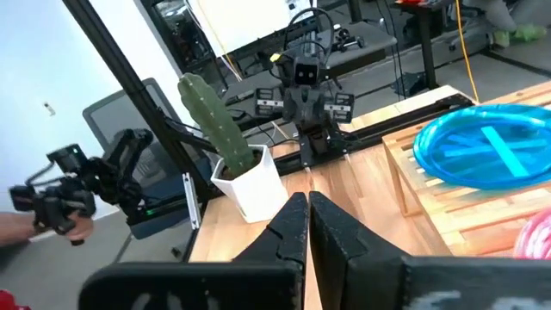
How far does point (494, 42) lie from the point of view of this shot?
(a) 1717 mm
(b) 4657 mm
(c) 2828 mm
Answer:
c
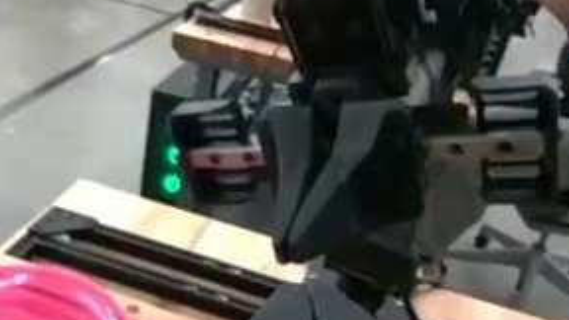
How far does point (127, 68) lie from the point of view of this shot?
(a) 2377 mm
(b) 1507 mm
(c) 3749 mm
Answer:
c
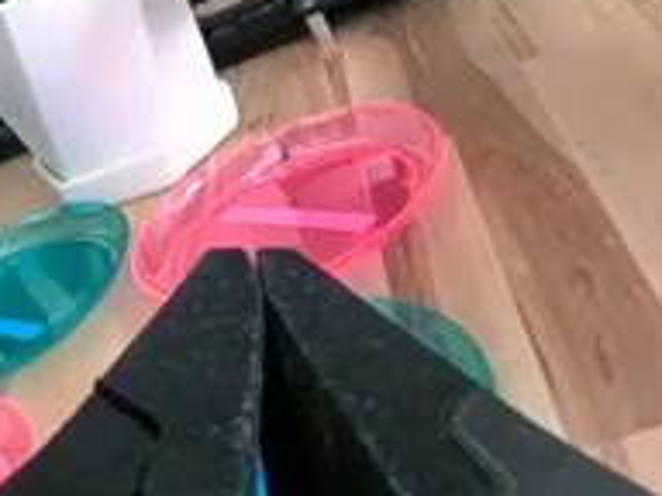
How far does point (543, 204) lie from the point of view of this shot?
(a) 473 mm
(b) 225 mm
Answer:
a
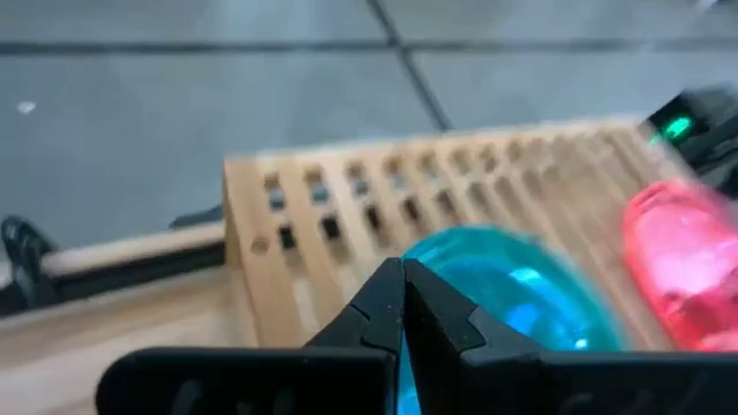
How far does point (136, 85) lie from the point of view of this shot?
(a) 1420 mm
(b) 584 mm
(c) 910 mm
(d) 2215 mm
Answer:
a
